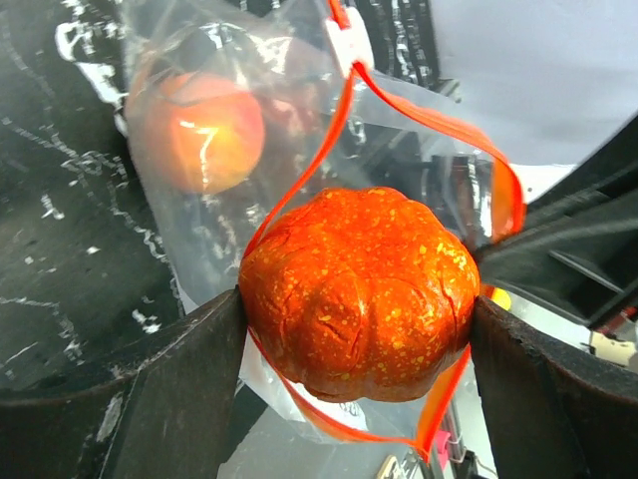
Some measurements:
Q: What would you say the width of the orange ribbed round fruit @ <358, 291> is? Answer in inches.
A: 2.7 in
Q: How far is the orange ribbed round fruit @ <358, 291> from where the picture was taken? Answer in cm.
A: 11.7 cm
